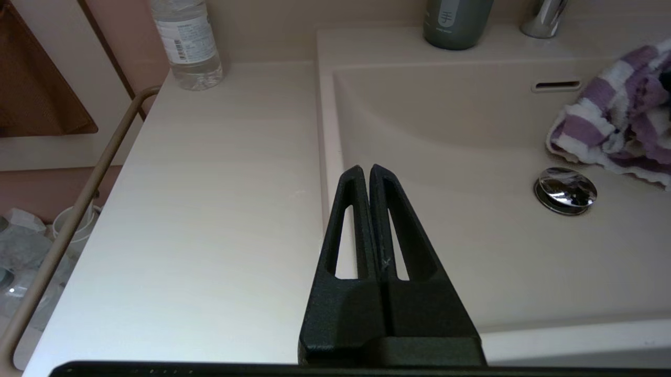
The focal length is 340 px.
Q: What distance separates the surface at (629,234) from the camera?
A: 387 mm
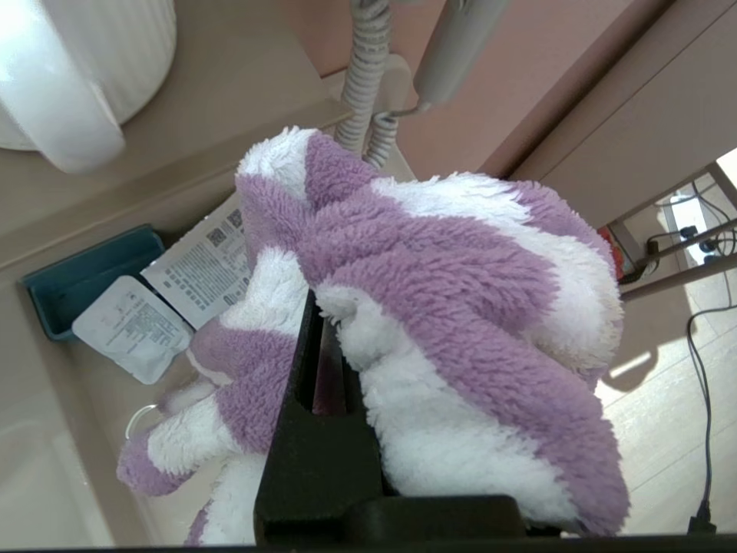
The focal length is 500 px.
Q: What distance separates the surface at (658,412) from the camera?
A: 1333 mm
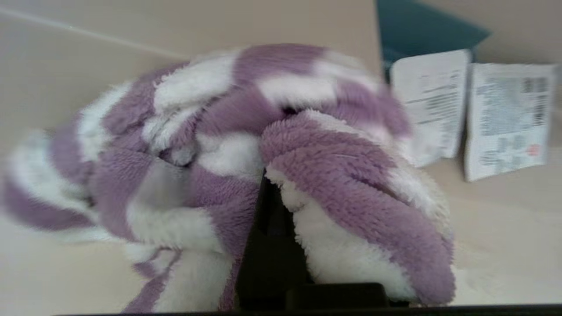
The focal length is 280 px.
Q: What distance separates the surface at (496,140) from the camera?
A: 205 mm
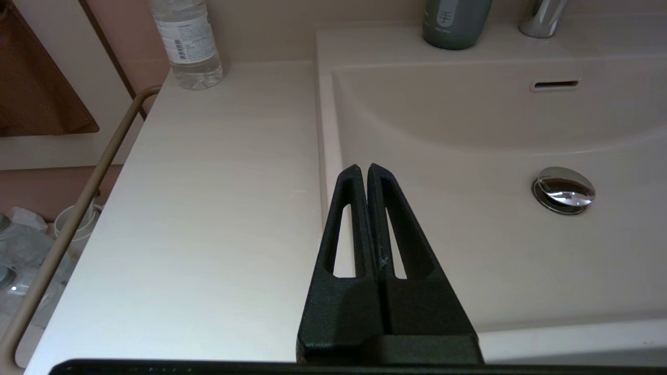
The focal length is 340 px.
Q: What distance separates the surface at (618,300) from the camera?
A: 337 mm
